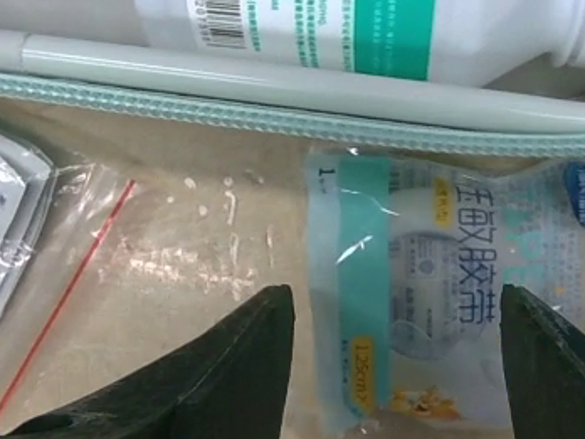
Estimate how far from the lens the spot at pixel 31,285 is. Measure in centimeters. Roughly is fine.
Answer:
about 18 cm
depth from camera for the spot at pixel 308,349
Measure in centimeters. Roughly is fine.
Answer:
about 18 cm
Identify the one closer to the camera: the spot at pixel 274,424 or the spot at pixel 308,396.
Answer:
the spot at pixel 274,424
